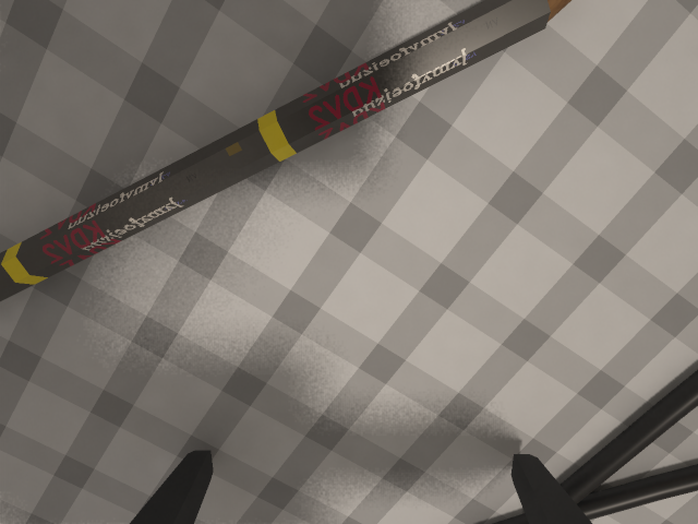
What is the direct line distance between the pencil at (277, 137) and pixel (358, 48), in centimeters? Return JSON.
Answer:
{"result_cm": 2}
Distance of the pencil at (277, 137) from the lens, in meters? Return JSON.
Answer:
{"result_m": 0.07}
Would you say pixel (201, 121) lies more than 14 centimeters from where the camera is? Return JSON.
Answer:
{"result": false}
